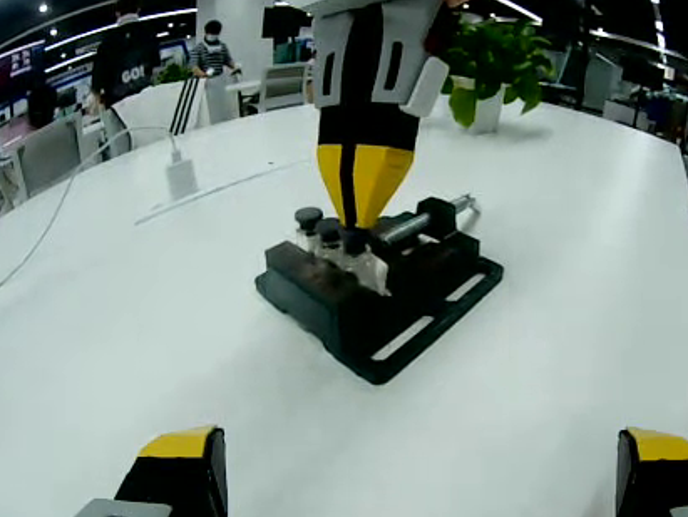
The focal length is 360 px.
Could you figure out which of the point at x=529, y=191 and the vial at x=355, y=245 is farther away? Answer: point at x=529, y=191
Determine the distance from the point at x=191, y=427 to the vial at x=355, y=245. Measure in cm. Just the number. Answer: 13.8
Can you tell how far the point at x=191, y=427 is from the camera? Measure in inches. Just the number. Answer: 6.6
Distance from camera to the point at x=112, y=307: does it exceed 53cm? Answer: No
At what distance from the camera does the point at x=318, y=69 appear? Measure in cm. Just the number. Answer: 18.7
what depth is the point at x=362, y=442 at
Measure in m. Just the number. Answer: 0.156
